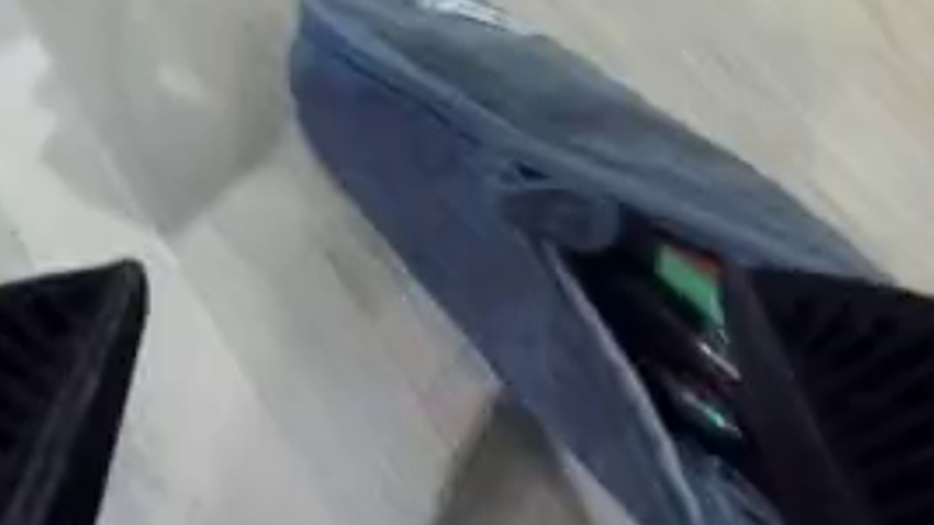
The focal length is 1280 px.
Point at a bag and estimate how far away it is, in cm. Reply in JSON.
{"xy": [508, 162], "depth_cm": 33.8}
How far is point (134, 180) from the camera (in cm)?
46.8
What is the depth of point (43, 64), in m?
0.486
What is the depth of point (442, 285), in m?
0.393
